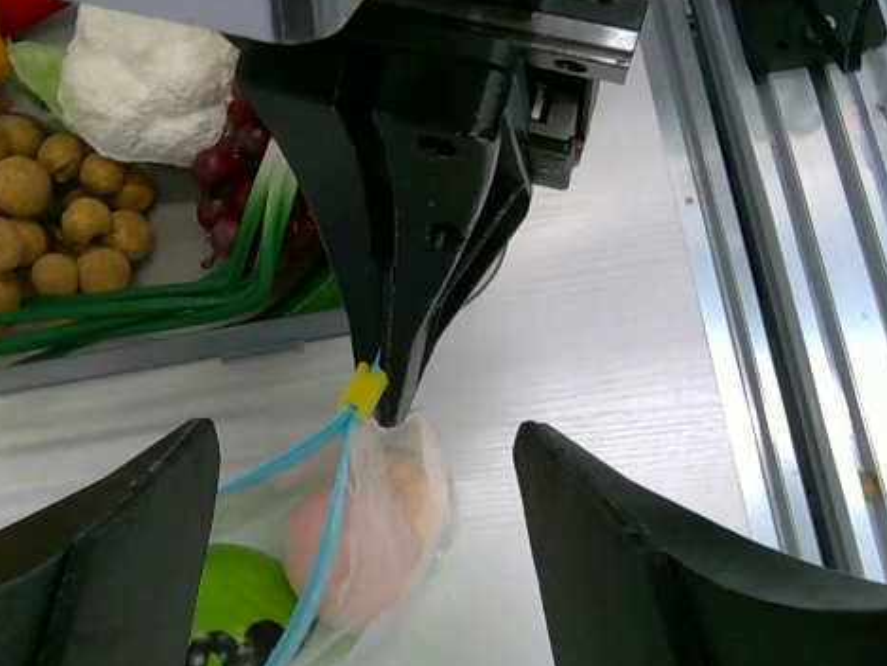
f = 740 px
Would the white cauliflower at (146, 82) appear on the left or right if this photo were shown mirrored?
right

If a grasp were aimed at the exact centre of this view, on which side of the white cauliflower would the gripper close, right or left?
right

